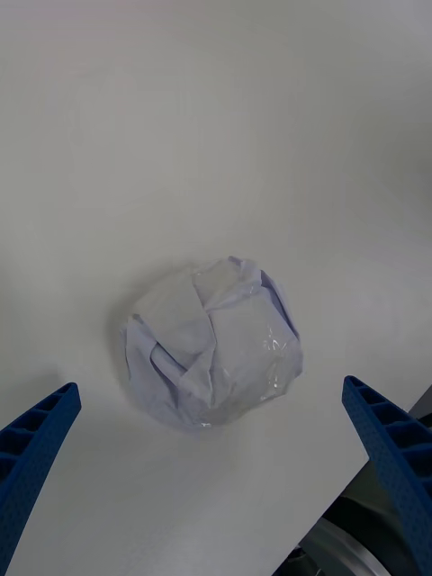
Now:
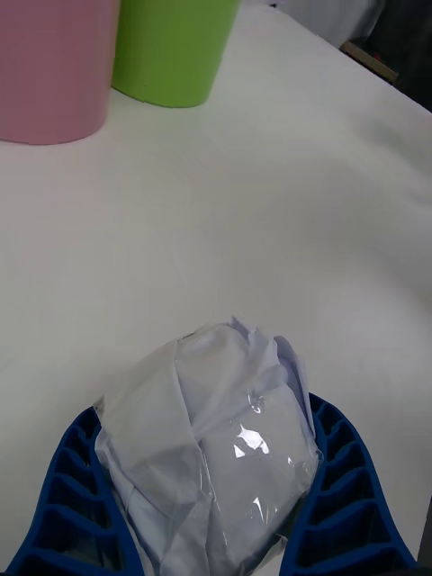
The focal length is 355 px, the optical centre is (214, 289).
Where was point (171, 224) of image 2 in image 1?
[228, 79]
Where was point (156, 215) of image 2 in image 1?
[214, 63]
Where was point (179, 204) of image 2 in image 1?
[244, 60]
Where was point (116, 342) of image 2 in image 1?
[136, 182]
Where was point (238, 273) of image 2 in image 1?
[283, 156]
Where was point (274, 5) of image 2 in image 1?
out of view
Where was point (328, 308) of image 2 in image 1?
[366, 225]
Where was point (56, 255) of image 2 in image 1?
[94, 69]
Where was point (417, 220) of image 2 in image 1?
out of view
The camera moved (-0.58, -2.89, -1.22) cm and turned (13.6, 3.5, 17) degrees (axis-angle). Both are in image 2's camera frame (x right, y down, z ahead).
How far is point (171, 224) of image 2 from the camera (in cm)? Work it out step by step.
Match in image 1: (228, 79)
Lens distortion: small
Corrected for the turn = (228, 79) rotated by (-13.6, -3.5, -17) degrees = (162, 186)
Disparity in y = 186 - 224 = -38 px
Pixels from centre = 186 - 289 = -103 px
Depth = (focal length · move down - pixels from centre · move ahead) / disparity = (355 · (-2.89) - (-103) · (-1.22)) / (-38) = (-1025.95 - 125.66) / (-38) = -1151.61 / (-38) = 30.3 cm
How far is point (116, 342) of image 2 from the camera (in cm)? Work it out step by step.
Match in image 1: (136, 182)
Lens distortion: small
Corrected for the turn = (136, 182) rotated by (-13.6, -3.5, -17) degrees = (101, 297)
Disparity in y = 297 - 342 = -45 px
Pixels from centre = 297 - 289 = 8 px
Depth = (focal length · move down - pixels from centre · move ahead) / disparity = (355 · (-2.89) - 8 · (-1.22)) / (-45) = (-1025.95 - (-9.76)) / (-45) = -1016.19 / (-45) = 22.6 cm
